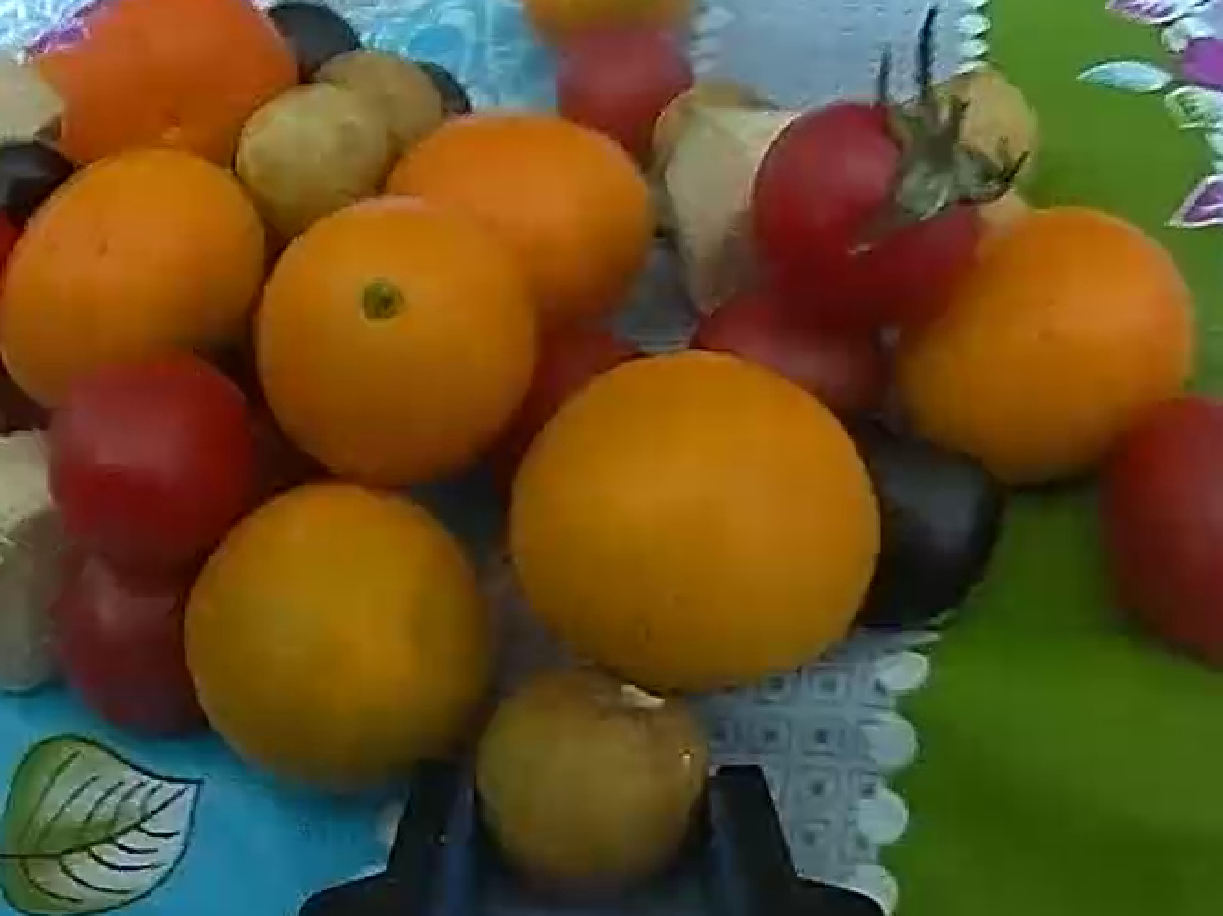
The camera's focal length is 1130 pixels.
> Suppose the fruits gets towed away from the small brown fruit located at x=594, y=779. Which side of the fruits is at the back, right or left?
right
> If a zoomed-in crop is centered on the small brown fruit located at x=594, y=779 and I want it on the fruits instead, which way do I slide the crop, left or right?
left
